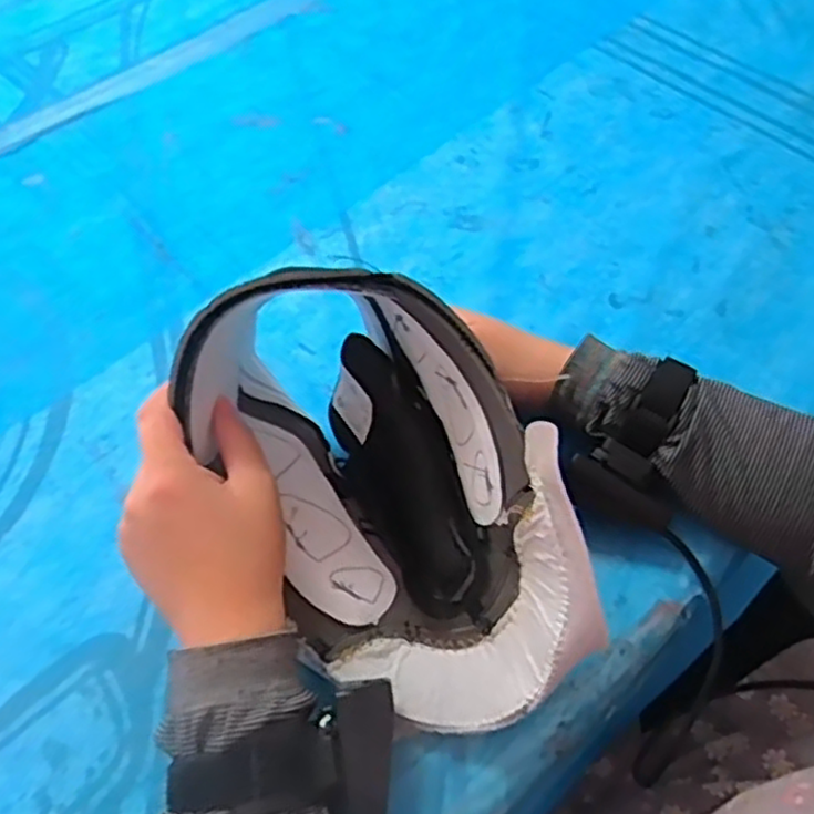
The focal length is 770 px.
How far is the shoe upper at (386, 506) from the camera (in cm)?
41.1
